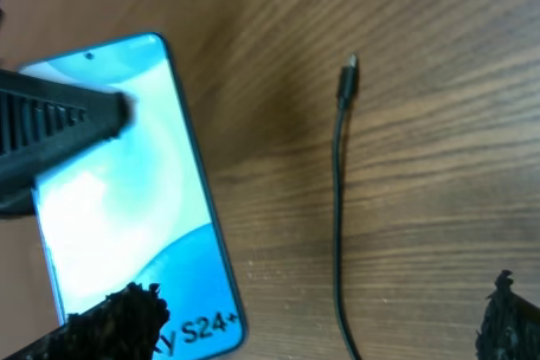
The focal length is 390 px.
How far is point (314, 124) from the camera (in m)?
0.27
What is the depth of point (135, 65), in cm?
18.6
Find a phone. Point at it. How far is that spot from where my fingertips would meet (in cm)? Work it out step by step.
Where the fingertips would meet: pixel (324, 309), depth ≈ 9.5 cm
Phone: pixel (130, 230), depth ≈ 17.5 cm
Ahead = object depth - fingertip depth = 17.5 - 9.5 = 8.0 cm
Right of the fingertips ≈ -8.9 cm
Down from the fingertips ≈ -0.6 cm
Total distance = √(ahead² + right² + down²) = √(8.0² + (-8.9)² + (-0.6)²) = 12.0 cm
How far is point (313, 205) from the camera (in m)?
0.28
